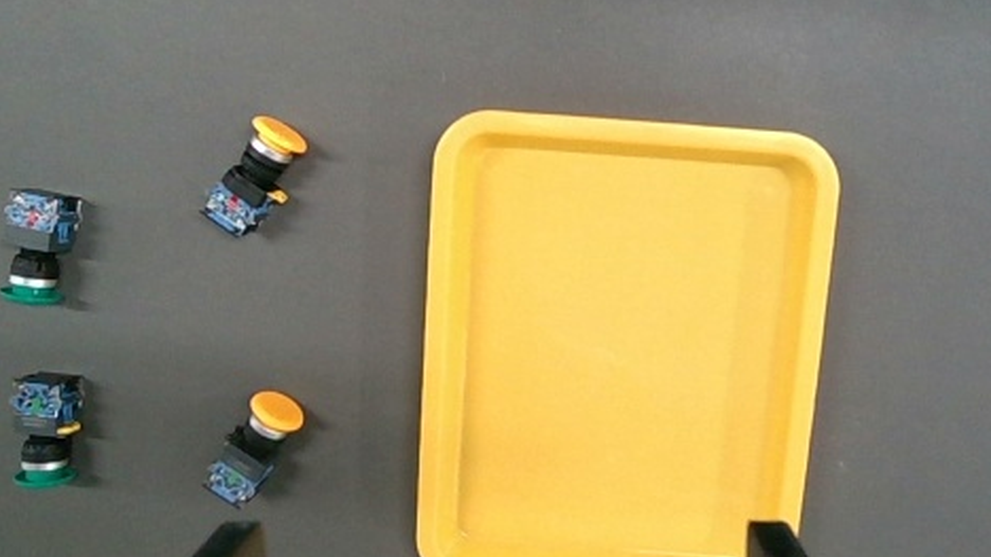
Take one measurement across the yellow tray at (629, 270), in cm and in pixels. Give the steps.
True size ≈ 26.5 cm
Edges: (426, 345), (817, 376)
Size in the image = sqrt((817 - 426)^2 + (376 - 345)^2) = 392 px
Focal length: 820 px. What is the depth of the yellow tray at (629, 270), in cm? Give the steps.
Distance from the camera = focal length * true size / size in the image = 820 * 26.5 / 392 = 55.4 cm
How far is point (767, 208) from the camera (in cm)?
56.0
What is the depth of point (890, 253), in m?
0.562
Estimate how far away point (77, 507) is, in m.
0.619
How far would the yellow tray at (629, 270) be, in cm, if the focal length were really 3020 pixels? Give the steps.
Distance from the camera = focal length * true size / size in the image = 3020 * 26.5 / 392 = 204.2 cm
